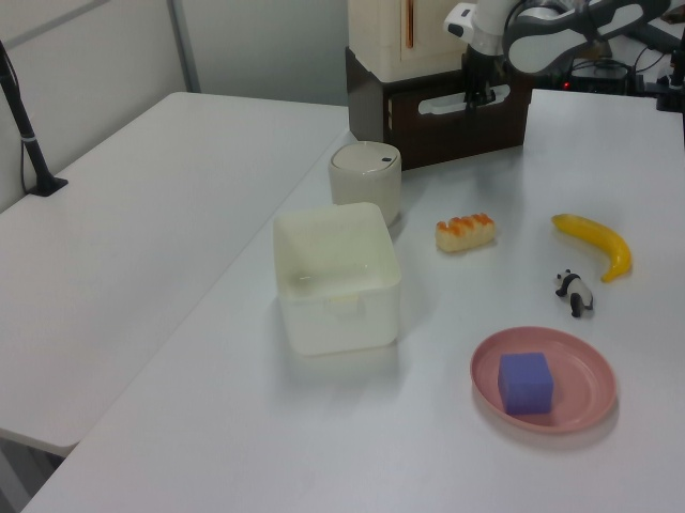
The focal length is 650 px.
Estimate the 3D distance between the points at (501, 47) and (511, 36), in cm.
12.4
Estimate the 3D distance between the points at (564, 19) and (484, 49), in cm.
20.5
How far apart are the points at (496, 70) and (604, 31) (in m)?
0.28
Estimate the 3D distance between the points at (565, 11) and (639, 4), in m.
0.14
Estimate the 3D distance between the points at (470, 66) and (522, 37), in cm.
21.3
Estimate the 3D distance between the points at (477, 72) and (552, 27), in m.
0.24
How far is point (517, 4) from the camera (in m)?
1.09
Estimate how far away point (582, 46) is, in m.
1.00
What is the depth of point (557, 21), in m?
1.00
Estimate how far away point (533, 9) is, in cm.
104.5
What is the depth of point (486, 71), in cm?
122.6
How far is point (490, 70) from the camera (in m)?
1.23
